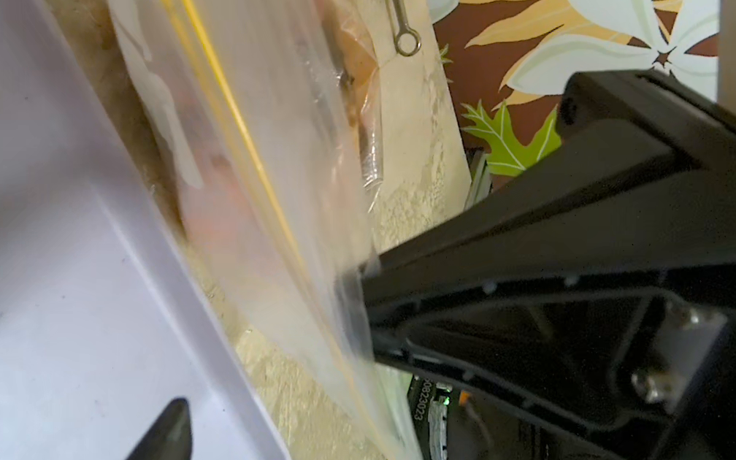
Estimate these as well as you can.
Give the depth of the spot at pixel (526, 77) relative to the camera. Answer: 521 millimeters.
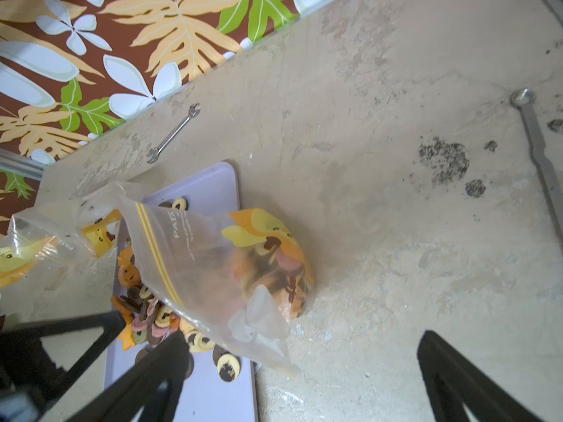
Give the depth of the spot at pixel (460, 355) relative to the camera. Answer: 74 millimeters.
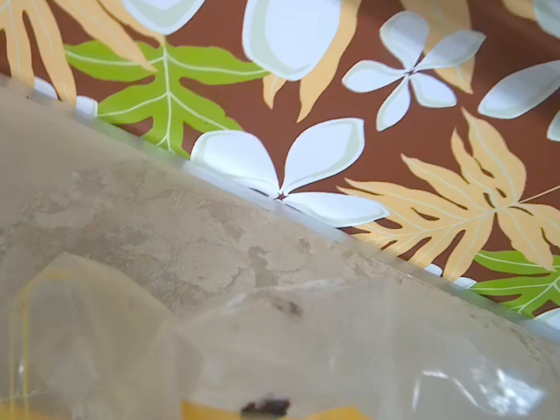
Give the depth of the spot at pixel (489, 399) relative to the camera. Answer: 459 millimeters.
